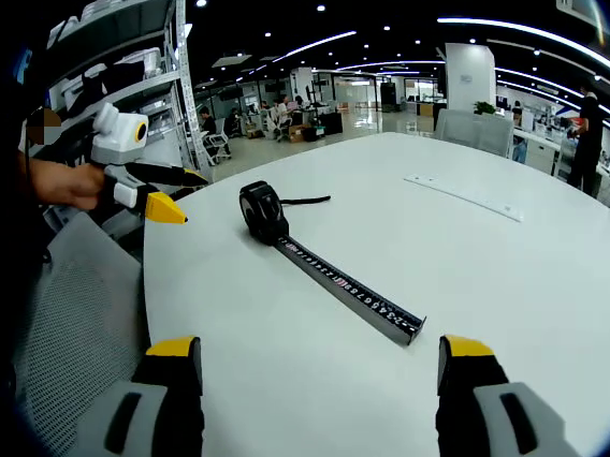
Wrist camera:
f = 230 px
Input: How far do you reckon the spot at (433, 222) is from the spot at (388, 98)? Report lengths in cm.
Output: 618
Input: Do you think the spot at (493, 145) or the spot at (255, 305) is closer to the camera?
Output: spot at (255, 305)
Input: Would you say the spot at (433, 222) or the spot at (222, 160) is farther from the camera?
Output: spot at (222, 160)
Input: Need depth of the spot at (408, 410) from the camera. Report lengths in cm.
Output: 12
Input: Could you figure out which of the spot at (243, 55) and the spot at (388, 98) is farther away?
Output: spot at (388, 98)
